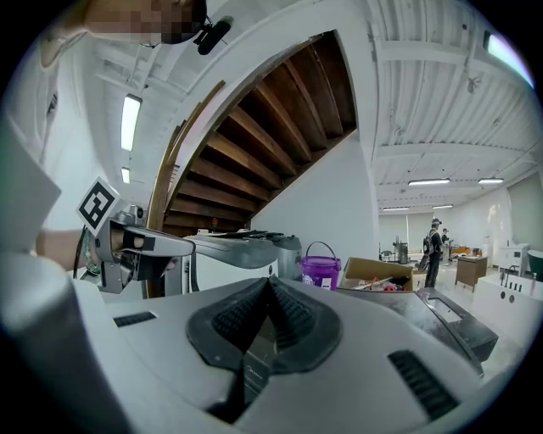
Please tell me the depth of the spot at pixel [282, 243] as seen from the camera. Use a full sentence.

From where the picture was taken, the spot at pixel [282, 243] is about 1.20 m away.

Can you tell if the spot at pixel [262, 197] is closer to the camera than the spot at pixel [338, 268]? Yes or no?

no

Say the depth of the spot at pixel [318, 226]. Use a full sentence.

From the viewpoint of this photo, the spot at pixel [318, 226] is 1.54 m away.

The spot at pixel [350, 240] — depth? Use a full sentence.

The spot at pixel [350, 240] appears at a camera distance of 1.34 m.

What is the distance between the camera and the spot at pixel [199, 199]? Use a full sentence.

The camera sees the spot at pixel [199, 199] at a depth of 1.33 m.

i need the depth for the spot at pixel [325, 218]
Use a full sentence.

The picture puts the spot at pixel [325, 218] at a depth of 1.50 m.

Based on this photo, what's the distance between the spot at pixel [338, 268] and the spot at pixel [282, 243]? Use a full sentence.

The spot at pixel [338, 268] and the spot at pixel [282, 243] sit about 0.78 m from each other.

